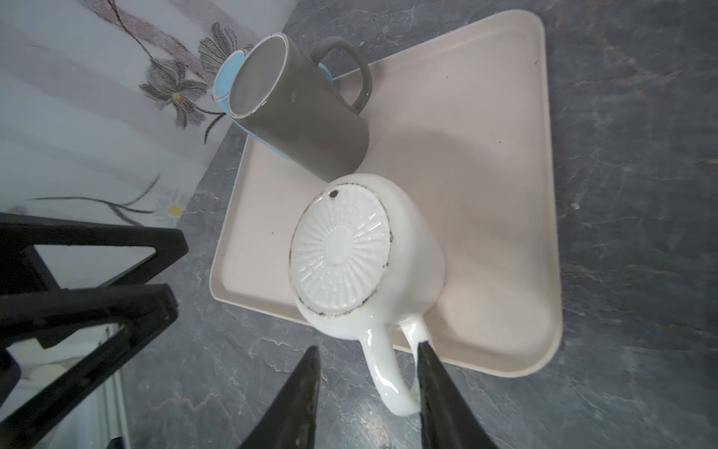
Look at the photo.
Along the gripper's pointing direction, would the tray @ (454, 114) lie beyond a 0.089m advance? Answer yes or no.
Yes
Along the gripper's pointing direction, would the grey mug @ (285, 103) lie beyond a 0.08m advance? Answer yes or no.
Yes
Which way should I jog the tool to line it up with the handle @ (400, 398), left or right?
Right
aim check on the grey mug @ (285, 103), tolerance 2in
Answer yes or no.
No
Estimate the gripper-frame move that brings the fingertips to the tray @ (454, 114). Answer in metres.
0.082m to the right; 0.060m up; 0.182m forward
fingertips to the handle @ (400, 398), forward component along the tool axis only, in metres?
0.009m
